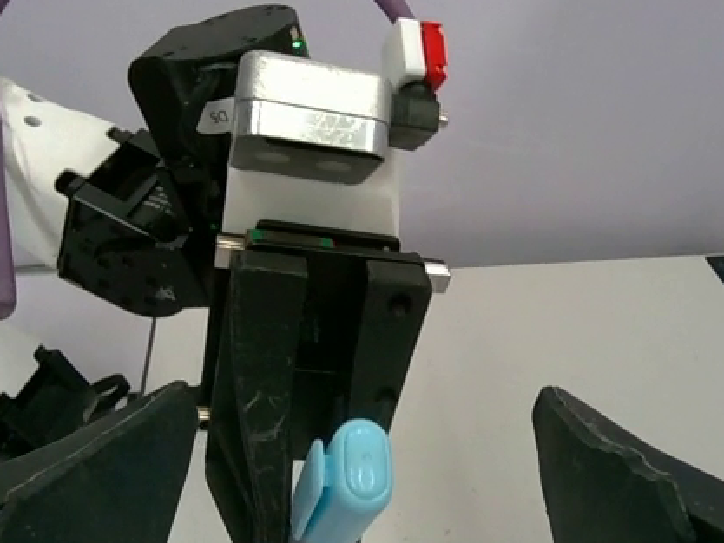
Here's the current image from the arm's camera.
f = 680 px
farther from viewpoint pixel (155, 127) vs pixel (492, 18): pixel (492, 18)
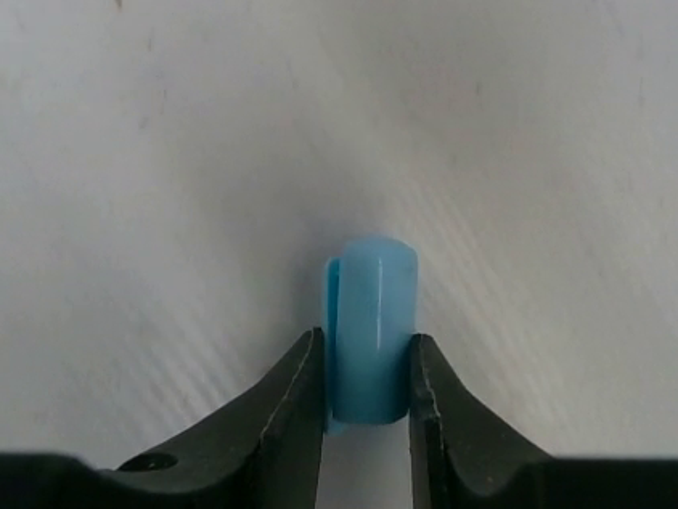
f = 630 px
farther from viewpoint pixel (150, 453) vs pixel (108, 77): pixel (108, 77)
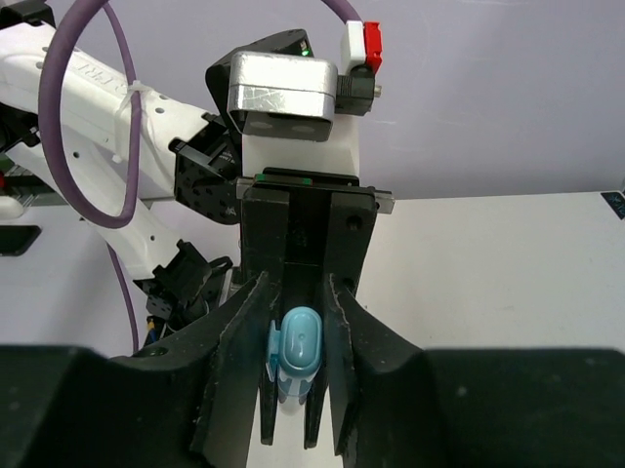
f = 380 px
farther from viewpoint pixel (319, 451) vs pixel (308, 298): pixel (319, 451)
